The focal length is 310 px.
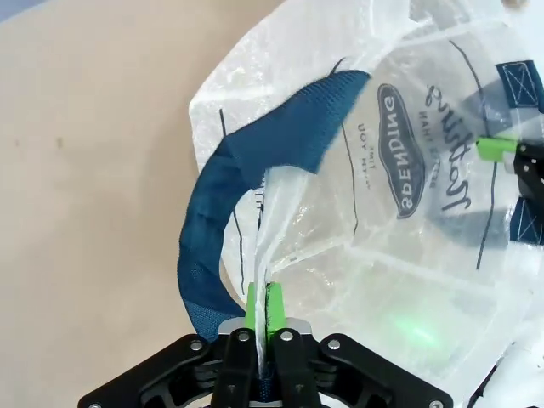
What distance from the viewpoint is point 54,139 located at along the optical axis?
0.28 m

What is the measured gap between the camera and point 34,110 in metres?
0.26

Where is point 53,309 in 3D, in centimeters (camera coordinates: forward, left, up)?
(29.8, 26.8, -12.5)

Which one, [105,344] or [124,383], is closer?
[124,383]

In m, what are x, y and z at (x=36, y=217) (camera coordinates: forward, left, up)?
(0.281, 0.271, -0.010)

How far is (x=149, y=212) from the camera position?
1.095 feet

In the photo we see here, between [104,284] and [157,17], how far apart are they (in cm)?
32.6

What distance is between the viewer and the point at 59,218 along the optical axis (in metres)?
0.29

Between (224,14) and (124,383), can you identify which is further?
(224,14)

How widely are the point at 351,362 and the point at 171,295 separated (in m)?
0.31

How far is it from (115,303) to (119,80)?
0.865 feet

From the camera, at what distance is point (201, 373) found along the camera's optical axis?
9.2 centimetres

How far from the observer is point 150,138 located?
1.061 ft

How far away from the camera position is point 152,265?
1.123 feet

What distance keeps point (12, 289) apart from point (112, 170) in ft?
0.67

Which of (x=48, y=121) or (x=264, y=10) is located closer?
(x=48, y=121)

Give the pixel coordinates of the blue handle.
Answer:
[255, 170]

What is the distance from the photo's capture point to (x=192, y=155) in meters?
0.34
